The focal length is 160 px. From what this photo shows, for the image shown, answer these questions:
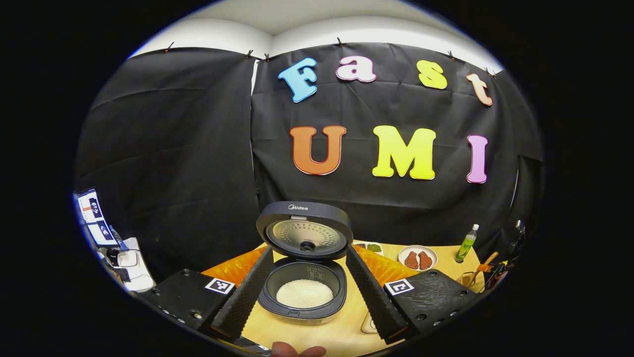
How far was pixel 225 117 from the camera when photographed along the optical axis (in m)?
0.703

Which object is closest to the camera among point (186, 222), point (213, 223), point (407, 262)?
point (407, 262)

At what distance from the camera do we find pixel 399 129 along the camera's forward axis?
0.648 m

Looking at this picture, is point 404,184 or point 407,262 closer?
point 407,262

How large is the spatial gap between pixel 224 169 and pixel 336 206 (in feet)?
2.121

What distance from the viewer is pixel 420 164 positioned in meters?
0.643

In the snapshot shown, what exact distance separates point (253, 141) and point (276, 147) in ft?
0.566

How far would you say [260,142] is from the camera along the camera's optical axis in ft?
2.896

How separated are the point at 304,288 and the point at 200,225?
0.656m

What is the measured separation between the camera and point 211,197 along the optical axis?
697mm

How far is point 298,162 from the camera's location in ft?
2.789

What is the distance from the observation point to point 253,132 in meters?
0.884

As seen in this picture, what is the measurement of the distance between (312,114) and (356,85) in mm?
307

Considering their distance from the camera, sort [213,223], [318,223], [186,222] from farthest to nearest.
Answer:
1. [213,223]
2. [186,222]
3. [318,223]

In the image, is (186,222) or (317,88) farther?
(317,88)

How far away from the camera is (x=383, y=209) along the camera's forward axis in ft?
2.424

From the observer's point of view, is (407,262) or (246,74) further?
(246,74)

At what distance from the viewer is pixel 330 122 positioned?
0.760 meters

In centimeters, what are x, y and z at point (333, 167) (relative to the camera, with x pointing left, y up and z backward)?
(-8.6, 8.0, -79.5)

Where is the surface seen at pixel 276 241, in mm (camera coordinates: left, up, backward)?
(103, -174, -366)

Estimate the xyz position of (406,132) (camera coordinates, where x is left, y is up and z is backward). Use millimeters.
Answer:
(-432, 265, -637)

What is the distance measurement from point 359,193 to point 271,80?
37.67 inches

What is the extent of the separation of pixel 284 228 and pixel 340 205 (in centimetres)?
52.2
